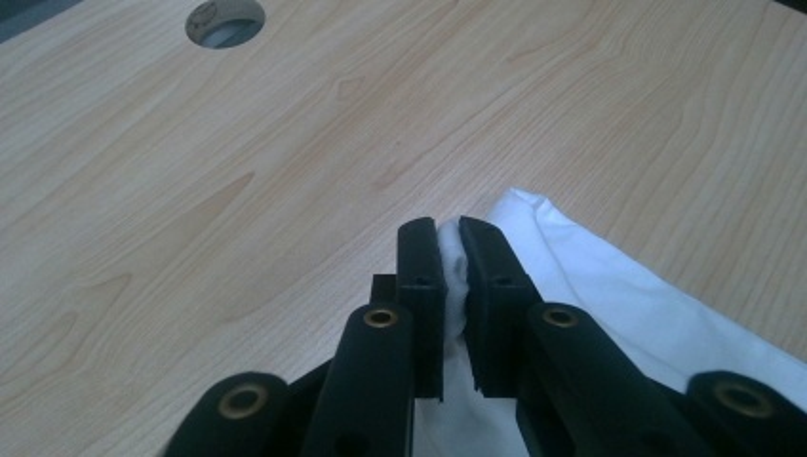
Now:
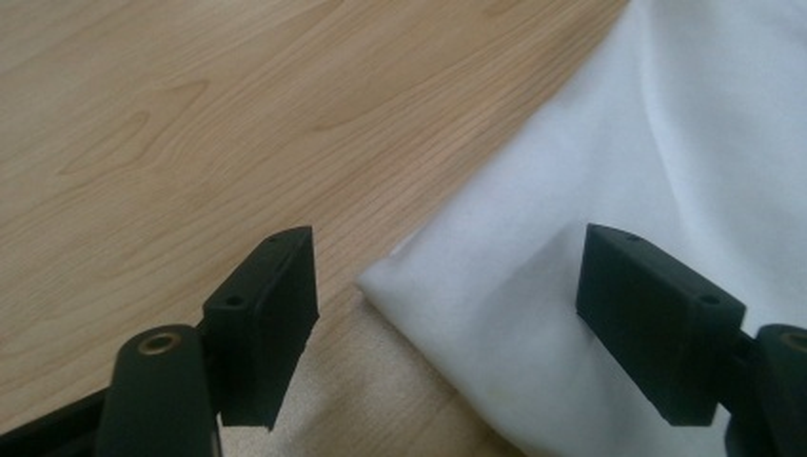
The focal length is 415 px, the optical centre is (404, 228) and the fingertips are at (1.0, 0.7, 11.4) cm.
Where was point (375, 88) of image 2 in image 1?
[279, 273]
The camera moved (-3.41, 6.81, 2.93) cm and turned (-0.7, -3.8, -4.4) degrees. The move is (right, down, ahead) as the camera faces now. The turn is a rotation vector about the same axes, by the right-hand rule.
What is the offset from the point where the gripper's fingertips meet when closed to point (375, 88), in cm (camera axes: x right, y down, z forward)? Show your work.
In image 1: (279, 273)
Lens distortion: small
With the camera's turn undone = (279, 273) rotated by (0.7, 3.8, 4.4) degrees = (306, 259)
Disparity in y = 259 - 88 = 171 px
Pixels from centre = 259 - 228 = 31 px
Depth = (focal length * move down - pixels from centre * move ahead) / disparity = (415 * 6.81 - 31 * 2.93) / 171 = (2826.15 - 90.83) / 171 = 2735.32 / 171 = 16.0 cm
Right of the camera = (x - centre x) * depth / focal length = (375 - 404) * 16.0 / 415 = -1.1 cm
Down from the camera = (y - centre y) * depth / focal length = (88 - 228) * 16.0 / 415 = -5.4 cm
From the fingertips = (right, down, depth) - fingertips = (-1.1, -5.4, 16.0) - (1.0, 0.7, 11.4) = (-2.1, -6.1, 4.6) cm
Between the fingers? no
